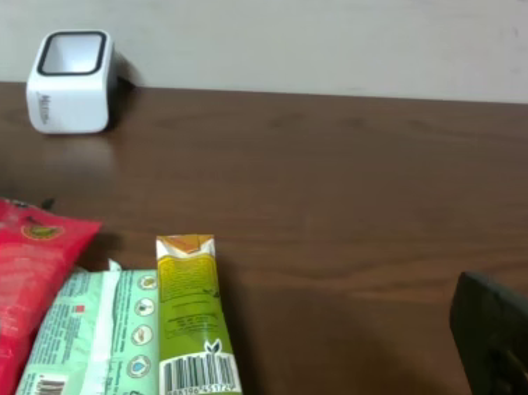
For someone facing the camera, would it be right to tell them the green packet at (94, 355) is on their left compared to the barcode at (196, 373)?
no

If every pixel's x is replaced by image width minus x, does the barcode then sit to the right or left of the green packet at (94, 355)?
left

